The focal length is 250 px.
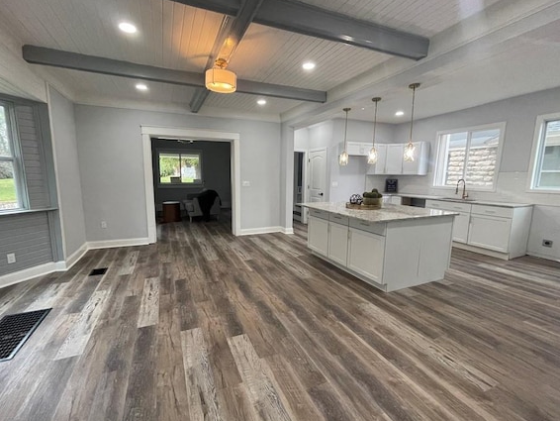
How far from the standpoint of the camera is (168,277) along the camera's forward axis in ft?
11.1

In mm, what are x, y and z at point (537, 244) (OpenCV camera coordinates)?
(4421, 580, 4381)

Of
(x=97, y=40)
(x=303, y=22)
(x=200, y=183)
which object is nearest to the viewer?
(x=303, y=22)

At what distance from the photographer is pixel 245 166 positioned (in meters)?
5.59

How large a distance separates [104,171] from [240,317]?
3.90 m

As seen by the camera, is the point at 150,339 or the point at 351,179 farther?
the point at 351,179

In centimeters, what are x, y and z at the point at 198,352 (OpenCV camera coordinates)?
(-65, 112, 199)

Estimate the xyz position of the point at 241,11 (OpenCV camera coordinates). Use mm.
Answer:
(-289, -1498, 1893)

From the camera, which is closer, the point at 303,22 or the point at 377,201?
the point at 303,22

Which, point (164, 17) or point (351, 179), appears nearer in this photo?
point (164, 17)

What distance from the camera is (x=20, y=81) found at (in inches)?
107

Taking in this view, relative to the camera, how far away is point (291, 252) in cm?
456

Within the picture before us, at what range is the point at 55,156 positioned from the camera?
11.3 ft

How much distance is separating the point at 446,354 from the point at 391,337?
404 millimetres

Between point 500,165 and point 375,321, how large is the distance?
4344 millimetres

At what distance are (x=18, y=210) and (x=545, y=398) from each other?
5.41 m

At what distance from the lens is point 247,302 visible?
2765mm

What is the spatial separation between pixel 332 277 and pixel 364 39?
9.02 ft

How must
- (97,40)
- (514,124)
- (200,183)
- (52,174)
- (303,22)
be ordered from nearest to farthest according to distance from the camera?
1. (303,22)
2. (97,40)
3. (52,174)
4. (514,124)
5. (200,183)

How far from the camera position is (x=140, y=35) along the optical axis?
8.19 feet

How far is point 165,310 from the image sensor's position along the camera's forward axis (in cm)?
258

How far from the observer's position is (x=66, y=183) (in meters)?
3.79

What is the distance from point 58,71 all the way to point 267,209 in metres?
4.18
